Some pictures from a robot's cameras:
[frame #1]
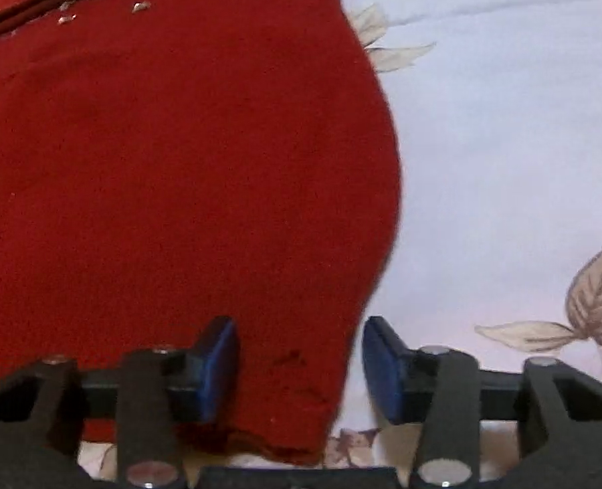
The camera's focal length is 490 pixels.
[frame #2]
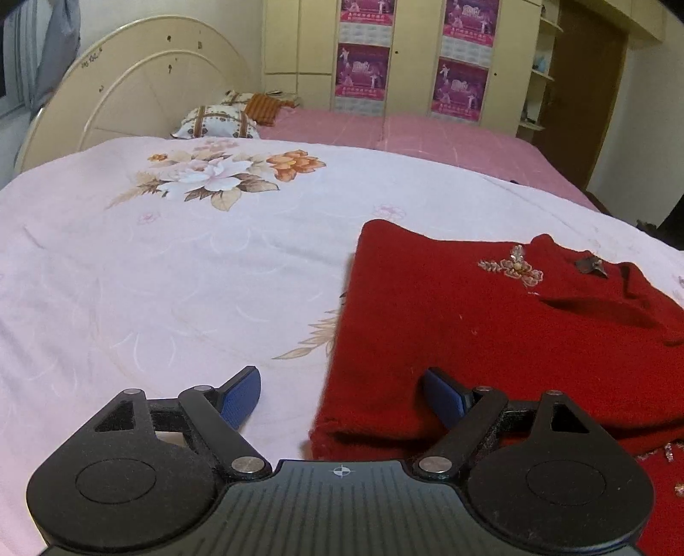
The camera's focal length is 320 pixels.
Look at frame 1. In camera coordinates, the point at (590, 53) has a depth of 9 inches.
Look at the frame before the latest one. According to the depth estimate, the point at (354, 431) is 5 inches from the camera.
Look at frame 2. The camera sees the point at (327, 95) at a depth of 84 inches.
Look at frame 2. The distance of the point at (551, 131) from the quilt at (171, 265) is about 132 inches.
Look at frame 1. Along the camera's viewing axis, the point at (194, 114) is 9 inches out.
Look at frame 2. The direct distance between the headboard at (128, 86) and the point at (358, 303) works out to 55 inches.
